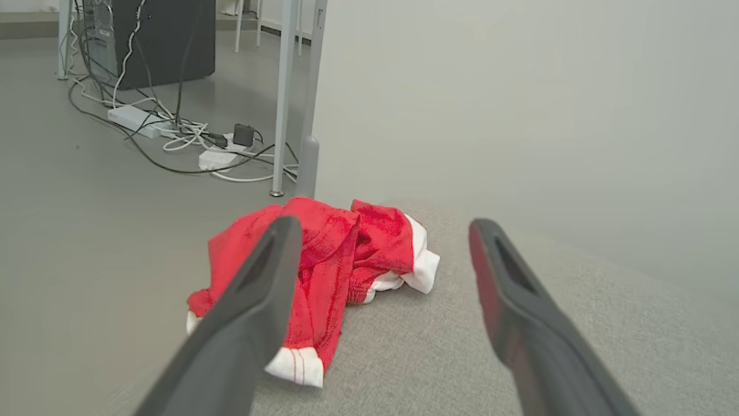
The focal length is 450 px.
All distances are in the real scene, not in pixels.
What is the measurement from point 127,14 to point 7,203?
88.1cm

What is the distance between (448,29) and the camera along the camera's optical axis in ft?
2.564

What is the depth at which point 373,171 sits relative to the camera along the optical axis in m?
0.974

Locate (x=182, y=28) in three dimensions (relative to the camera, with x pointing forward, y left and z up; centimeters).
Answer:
(179.2, 74.3, 71.4)

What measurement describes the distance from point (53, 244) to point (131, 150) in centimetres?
52.2

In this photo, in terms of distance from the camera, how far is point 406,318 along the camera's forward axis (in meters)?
0.344

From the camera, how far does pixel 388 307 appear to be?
355mm

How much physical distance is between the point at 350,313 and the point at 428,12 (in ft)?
2.072

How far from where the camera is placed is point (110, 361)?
778 mm

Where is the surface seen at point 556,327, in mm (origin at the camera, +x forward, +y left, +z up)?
(73, -31, -20)

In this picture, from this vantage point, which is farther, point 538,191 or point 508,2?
point 538,191

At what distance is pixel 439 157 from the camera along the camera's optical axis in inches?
34.45

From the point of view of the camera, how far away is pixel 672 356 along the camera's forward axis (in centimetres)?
33.4

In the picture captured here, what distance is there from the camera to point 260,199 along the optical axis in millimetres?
1288

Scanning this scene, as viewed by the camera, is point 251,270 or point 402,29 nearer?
point 251,270

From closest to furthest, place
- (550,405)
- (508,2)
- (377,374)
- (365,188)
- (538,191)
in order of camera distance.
(550,405)
(377,374)
(508,2)
(538,191)
(365,188)

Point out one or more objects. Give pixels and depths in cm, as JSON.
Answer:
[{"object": "garment", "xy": [326, 268], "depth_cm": 32.9}]

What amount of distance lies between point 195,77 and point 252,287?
7.052 feet
